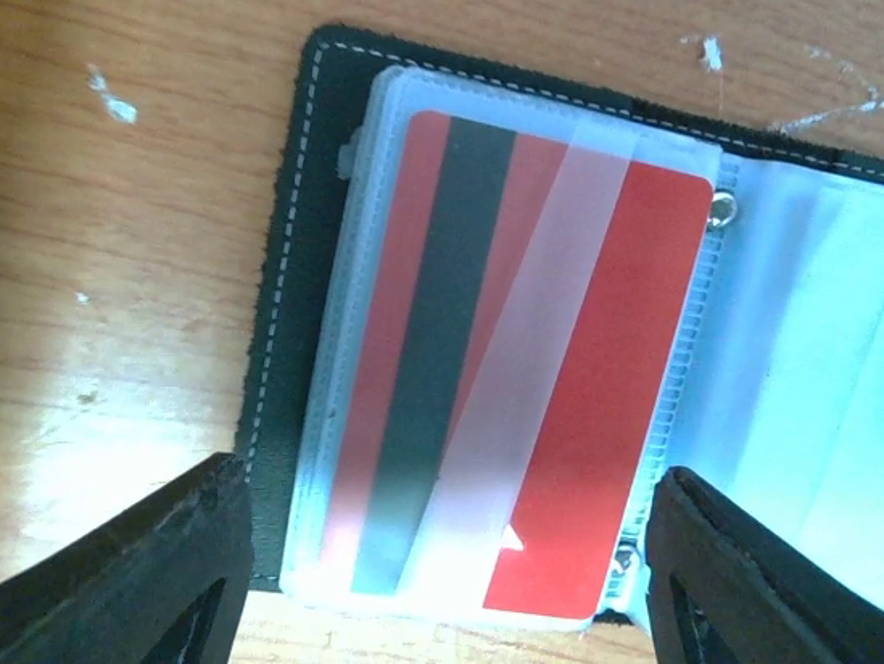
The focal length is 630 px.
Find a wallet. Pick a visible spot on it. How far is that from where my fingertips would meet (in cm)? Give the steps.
Where the fingertips would meet: pixel (458, 489), depth ≈ 9.6 cm
Wallet: pixel (548, 292), depth ≈ 10.8 cm
Ahead = object depth - fingertip depth = 10.8 - 9.6 = 1.2 cm
Right of the fingertips ≈ 1.5 cm
Down from the fingertips ≈ -2.9 cm
Straight-line distance = √(ahead² + right² + down²) = √(1.2² + 1.5² + (-2.9)²) = 3.5 cm
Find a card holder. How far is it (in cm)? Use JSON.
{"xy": [809, 200], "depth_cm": 11.3}
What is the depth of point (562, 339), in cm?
10.9
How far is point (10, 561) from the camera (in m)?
0.116
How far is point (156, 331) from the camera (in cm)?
11.2
